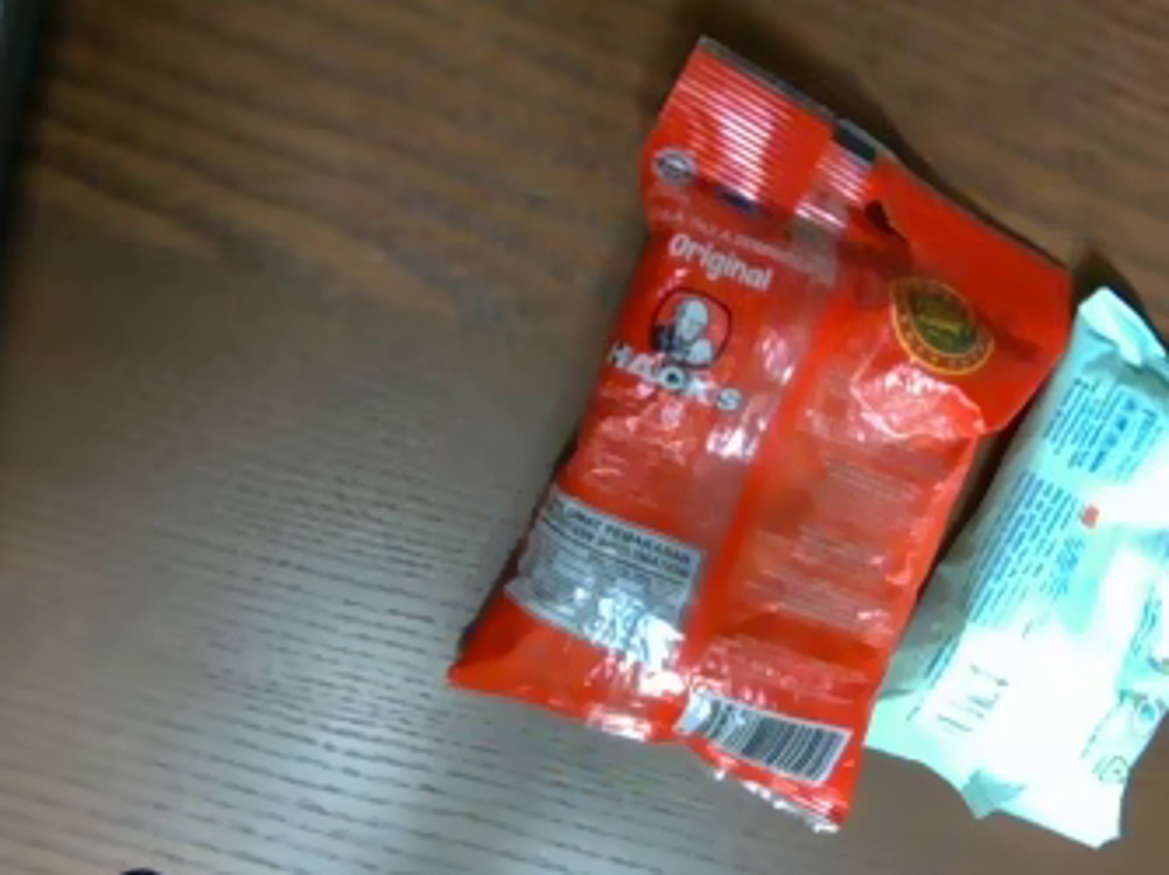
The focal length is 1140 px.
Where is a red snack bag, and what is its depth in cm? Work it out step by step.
Location: (841, 337)
Opposite edges: (666, 736), (889, 158)
Span in pixels = √((889 − 666)² + (736 − 158)²) = 620 px
True span ≈ 14.9 cm
Distance = focal length × true span ÷ span in pixels = 1140 × 14.9 ÷ 620 = 27.4 cm
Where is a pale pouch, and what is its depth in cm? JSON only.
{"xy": [1153, 502], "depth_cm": 28.3}
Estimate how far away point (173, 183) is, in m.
0.274
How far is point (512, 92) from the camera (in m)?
0.275
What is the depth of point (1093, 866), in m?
0.335
